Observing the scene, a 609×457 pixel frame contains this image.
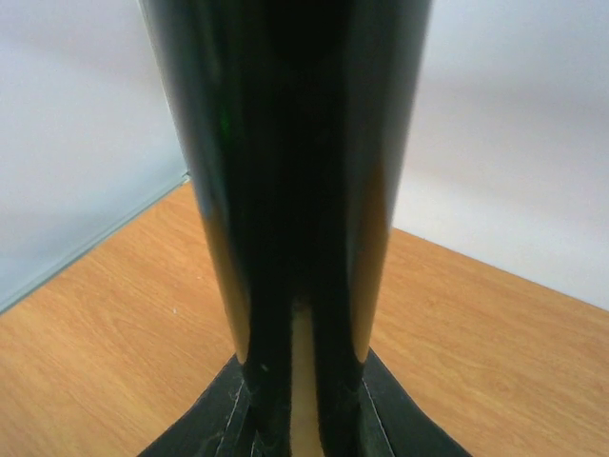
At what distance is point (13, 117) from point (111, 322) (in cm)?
30.9

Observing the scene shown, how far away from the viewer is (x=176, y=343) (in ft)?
1.562

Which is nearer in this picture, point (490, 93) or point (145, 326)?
point (490, 93)

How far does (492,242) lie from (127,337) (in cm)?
51.1

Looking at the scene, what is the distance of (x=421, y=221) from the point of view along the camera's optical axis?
0.576 meters

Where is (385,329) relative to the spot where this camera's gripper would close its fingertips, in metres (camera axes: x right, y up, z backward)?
(0.107, -0.100, -0.385)

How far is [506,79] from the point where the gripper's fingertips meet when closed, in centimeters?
41.8

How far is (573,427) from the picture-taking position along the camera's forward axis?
15.37 inches

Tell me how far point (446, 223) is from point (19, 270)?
664mm

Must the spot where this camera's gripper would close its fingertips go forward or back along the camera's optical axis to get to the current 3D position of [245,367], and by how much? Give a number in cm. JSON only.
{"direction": "back", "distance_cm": 2.4}

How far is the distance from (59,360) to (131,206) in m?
0.334

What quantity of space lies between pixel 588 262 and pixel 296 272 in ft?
1.782

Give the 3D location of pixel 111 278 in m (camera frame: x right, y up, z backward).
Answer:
(-0.284, -0.079, -0.556)

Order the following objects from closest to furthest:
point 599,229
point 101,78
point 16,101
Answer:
point 599,229 < point 16,101 < point 101,78

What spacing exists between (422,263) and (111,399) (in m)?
0.443

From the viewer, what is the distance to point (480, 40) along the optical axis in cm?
38.9

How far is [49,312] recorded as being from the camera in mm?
515

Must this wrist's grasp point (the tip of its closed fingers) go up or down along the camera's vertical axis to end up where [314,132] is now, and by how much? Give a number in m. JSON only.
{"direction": "up", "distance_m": 0.047}

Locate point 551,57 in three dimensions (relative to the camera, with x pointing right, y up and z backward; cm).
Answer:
(24.5, 16.5, -36.4)

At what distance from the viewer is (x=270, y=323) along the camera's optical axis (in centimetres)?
6.5

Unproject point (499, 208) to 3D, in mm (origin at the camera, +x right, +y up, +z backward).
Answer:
(260, 22, -489)

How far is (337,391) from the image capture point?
6.7 cm

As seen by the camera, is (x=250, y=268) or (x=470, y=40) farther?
(x=470, y=40)

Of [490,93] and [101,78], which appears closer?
[490,93]

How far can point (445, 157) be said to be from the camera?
48.9cm

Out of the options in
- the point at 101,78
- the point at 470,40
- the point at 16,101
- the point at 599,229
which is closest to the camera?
the point at 470,40

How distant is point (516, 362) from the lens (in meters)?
0.443
